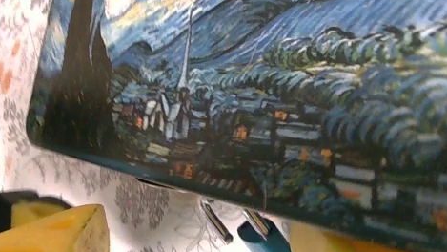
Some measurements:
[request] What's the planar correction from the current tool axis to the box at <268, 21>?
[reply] right by 0.015 m and up by 0.049 m
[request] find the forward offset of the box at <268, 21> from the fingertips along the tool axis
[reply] 0.008 m
